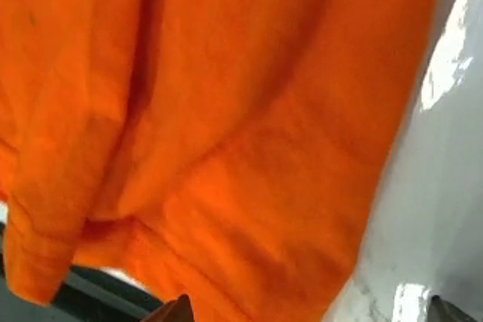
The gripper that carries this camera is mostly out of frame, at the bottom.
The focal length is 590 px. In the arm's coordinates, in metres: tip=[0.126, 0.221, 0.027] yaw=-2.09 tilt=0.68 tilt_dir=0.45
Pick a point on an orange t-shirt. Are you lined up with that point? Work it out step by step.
Orange t-shirt: at (167, 59)
Spot straight below the gripper: (341, 284)
Gap right in the image ≈ -0.050 m
Gap up in the image ≈ 0.057 m
Image right, in the arm's axes = (cos(yaw), sin(yaw)) = (cos(-2.09), sin(-2.09)) = (-0.496, -0.868)
Image up, in the arm's axes = (-sin(yaw), cos(yaw)) = (0.868, -0.496)
Move = gap right · image right + gap up · image up = -0.050 · (-0.496, -0.868) + 0.057 · (0.868, -0.496) = (0.074, 0.015) m
Goal = tip + move = (0.126, 0.221) + (0.074, 0.015) = (0.200, 0.236) m
Distance to move = √(0.074² + 0.015²) = 0.076 m
Lined up (within 0.02 m)? 0.076 ≥ 0.02, so no
